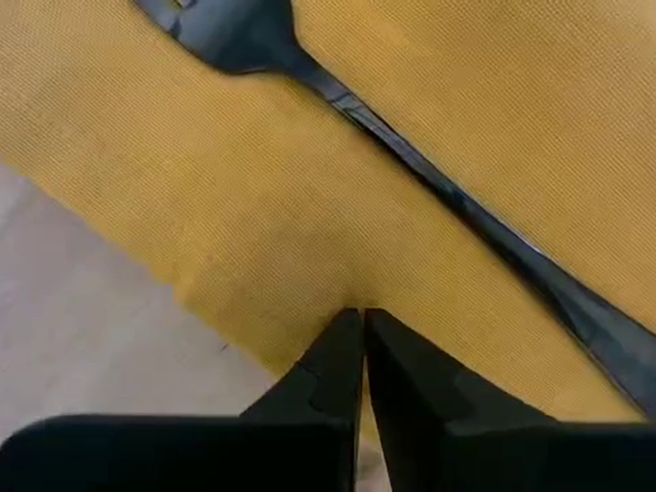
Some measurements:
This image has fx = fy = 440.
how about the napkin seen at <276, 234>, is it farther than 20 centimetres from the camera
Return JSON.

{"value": false}

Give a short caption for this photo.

Fork on a cloth below a gripper

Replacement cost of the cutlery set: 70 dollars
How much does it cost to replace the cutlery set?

70 dollars

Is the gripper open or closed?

Closed

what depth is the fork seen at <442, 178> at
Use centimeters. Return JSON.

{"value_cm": 10.7}

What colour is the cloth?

Yellow-orange

